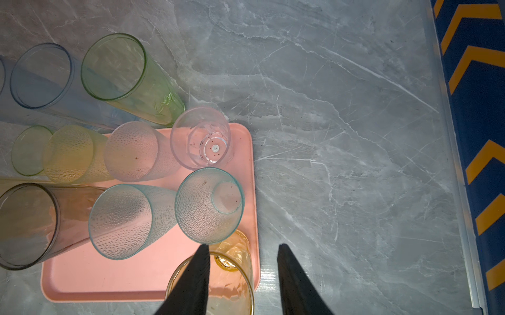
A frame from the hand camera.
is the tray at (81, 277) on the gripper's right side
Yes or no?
No

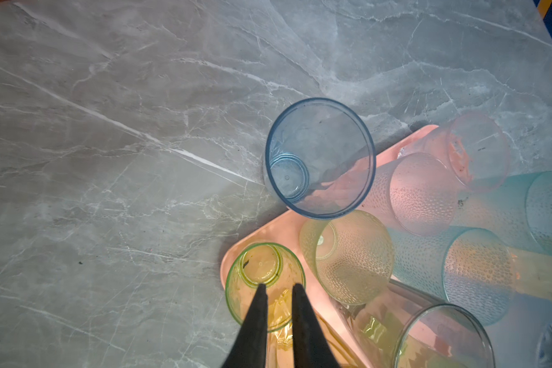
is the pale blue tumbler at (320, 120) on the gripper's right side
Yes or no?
Yes

